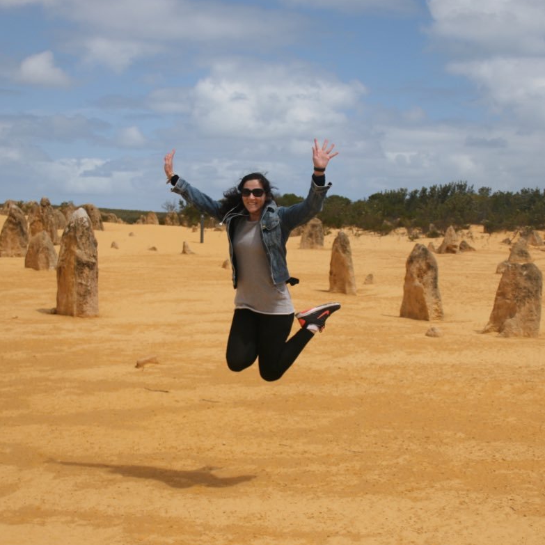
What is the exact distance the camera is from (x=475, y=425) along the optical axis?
7.48 metres

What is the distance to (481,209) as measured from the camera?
4771cm

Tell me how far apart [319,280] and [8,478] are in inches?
616

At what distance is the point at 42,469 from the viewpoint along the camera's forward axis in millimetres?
6225

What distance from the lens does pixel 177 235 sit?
38.8 meters

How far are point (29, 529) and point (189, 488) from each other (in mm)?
1145

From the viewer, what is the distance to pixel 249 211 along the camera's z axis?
5.88 metres

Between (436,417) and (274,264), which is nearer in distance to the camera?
(274,264)

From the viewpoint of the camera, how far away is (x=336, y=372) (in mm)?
9952

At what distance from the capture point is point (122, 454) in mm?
6672

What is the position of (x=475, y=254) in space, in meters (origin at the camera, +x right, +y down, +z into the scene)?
(7.24, -0.65, 30.65)

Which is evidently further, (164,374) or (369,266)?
(369,266)

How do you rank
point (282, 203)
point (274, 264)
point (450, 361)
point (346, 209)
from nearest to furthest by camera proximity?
point (274, 264)
point (450, 361)
point (282, 203)
point (346, 209)

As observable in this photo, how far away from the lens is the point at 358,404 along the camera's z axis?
833 centimetres

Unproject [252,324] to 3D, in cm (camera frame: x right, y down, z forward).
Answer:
(-14, 36, 592)

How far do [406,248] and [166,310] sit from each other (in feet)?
66.5

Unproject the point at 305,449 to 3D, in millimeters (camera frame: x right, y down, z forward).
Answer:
(258, 1399, 6758)

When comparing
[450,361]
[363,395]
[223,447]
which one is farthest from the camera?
[450,361]

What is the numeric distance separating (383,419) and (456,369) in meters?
2.54

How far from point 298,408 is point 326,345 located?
3670 mm

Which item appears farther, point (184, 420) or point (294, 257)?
point (294, 257)

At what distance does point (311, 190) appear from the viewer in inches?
214

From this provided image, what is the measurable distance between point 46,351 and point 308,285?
9.48 m
